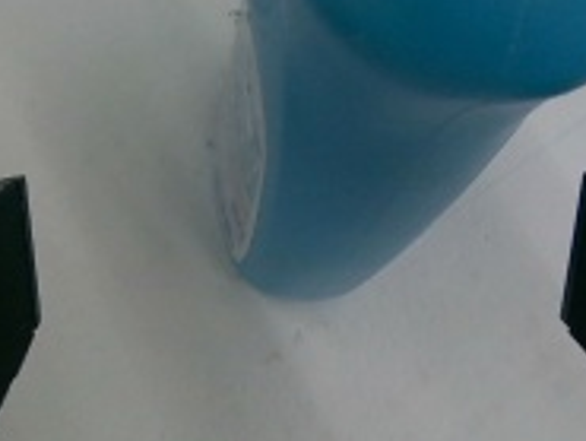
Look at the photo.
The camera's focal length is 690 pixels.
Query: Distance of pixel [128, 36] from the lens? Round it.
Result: 24cm.
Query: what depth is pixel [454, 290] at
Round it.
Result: 23cm.
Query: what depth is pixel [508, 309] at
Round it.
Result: 23cm.
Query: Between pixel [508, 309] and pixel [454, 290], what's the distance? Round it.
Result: 2cm.
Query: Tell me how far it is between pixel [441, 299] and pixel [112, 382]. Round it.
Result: 11cm.
